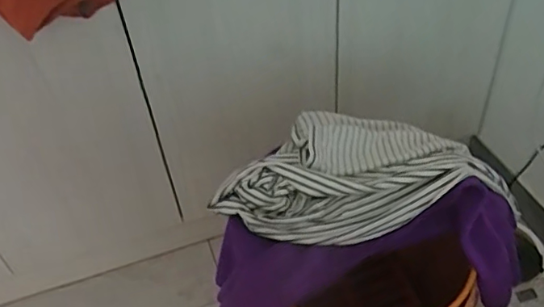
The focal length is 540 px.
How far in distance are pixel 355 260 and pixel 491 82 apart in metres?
0.709

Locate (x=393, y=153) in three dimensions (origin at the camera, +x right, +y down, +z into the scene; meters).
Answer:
(0.170, -0.001, 0.759)

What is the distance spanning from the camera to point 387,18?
1.034 meters

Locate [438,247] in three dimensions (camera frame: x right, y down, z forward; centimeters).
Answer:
(29.2, 16.5, 94.9)

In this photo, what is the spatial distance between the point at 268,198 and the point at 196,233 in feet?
2.085

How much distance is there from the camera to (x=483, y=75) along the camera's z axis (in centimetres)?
122.1

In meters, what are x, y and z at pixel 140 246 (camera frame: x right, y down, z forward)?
(-0.305, 0.213, 1.252)

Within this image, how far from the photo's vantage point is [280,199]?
703 mm

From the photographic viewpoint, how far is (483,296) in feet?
2.431

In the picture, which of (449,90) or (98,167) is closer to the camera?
(98,167)

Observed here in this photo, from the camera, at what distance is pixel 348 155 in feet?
2.451

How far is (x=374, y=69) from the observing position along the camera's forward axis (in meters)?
1.103

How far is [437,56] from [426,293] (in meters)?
0.496

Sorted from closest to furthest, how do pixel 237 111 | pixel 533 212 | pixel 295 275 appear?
pixel 295 275 → pixel 237 111 → pixel 533 212

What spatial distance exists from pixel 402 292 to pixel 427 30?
520mm

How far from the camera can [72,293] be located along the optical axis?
1262 millimetres

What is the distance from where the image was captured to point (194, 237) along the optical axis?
1.308 metres

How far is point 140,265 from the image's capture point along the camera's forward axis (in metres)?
1.302

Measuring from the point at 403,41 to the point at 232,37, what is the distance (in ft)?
1.208

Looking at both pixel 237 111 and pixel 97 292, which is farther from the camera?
pixel 97 292

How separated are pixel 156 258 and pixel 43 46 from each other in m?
0.655

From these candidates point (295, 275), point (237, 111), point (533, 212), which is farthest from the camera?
point (533, 212)

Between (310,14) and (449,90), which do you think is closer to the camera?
(310,14)
